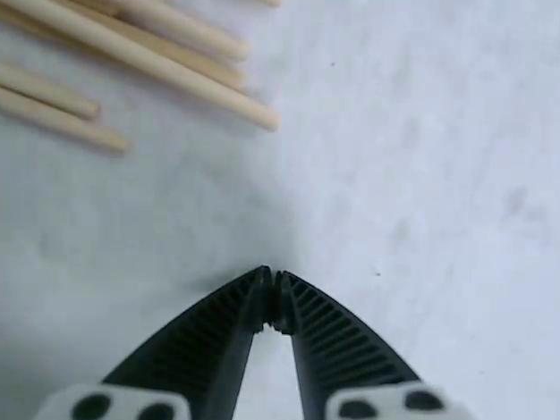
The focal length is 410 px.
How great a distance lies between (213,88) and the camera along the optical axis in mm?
115

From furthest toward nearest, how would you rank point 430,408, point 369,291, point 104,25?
point 369,291 → point 104,25 → point 430,408

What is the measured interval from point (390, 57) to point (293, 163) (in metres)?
0.04

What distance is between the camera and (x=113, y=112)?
0.12 meters

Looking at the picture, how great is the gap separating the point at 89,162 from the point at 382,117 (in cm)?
9.2

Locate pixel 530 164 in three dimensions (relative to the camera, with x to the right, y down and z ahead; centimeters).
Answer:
(8.7, -1.6, 14.2)

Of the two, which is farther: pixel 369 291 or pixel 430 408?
pixel 369 291

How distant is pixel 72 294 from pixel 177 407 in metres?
0.08

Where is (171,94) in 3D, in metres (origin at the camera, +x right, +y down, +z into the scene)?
(-0.032, -0.034, 0.120)

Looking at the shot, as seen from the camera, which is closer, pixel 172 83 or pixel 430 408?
pixel 430 408

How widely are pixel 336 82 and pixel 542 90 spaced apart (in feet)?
0.23

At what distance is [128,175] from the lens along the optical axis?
12.5cm

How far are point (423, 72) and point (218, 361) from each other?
0.10 metres

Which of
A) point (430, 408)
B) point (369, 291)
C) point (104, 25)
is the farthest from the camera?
point (369, 291)

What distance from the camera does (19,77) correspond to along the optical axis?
11.0 cm

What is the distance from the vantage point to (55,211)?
0.412 ft

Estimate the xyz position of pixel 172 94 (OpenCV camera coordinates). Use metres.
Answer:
(-0.032, -0.034, 0.120)

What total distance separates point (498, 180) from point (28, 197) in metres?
0.15

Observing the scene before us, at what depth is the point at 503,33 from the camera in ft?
0.42

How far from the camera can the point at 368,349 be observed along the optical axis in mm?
94

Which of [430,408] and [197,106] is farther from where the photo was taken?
[197,106]

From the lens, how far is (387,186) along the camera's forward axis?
13.8 cm

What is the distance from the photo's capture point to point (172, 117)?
0.12 m
